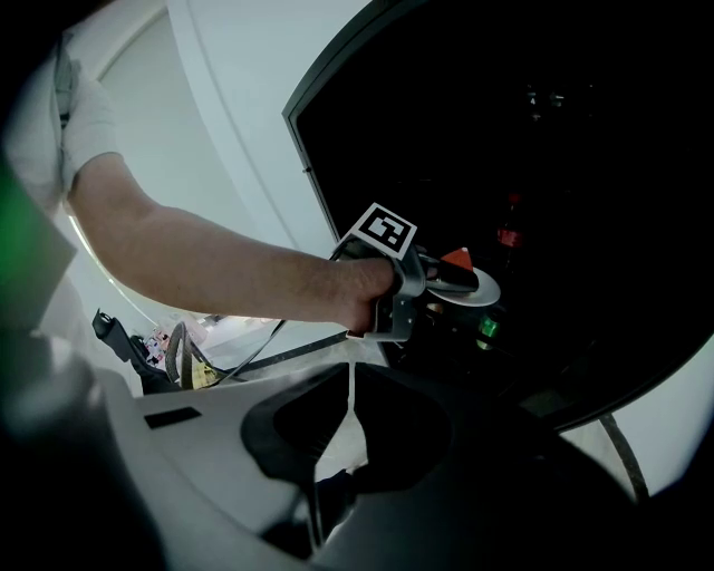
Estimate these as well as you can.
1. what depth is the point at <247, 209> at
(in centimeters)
About 54.4 cm
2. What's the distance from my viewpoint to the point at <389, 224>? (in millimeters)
About 190 mm
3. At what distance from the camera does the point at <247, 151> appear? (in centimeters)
About 43.1 cm
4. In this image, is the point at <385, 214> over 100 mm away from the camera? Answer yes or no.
Yes
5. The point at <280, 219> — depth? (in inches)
About 23.4 in
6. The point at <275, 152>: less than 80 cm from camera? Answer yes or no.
Yes
